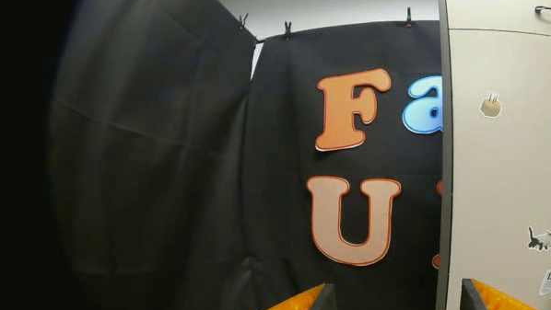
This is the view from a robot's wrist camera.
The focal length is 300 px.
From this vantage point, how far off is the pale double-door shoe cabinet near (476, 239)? 343 mm
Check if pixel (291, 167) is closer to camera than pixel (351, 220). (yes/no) No
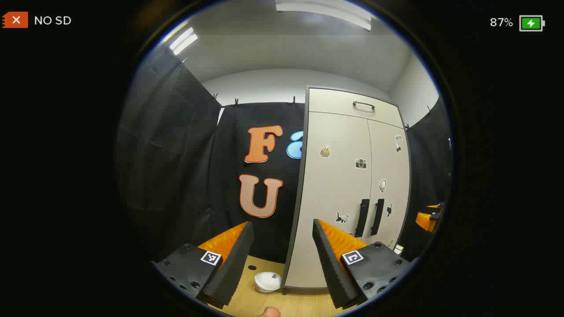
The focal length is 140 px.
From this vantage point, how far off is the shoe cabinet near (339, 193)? 413 mm
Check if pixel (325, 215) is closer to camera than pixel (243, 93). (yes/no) Yes
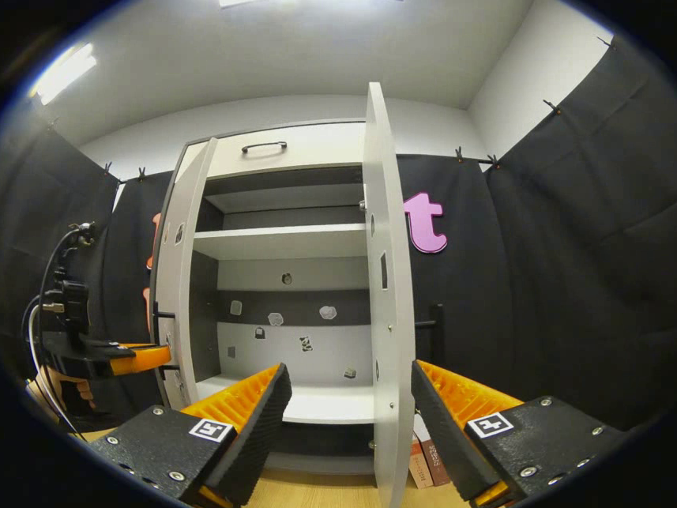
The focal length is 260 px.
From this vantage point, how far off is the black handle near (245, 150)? 454 mm
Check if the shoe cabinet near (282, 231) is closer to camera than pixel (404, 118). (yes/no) Yes
